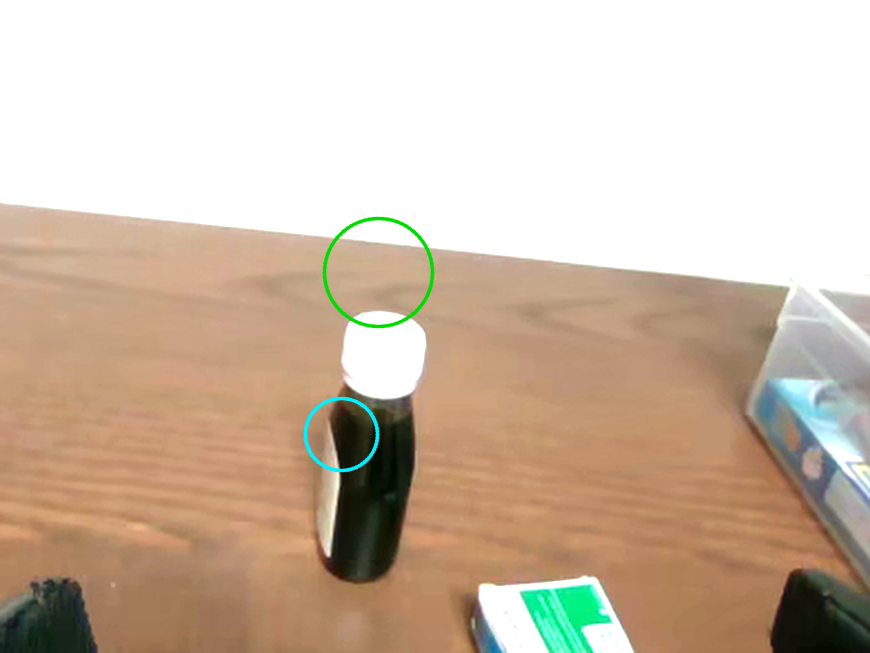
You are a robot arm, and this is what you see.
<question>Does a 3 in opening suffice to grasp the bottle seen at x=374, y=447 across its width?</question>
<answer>yes</answer>
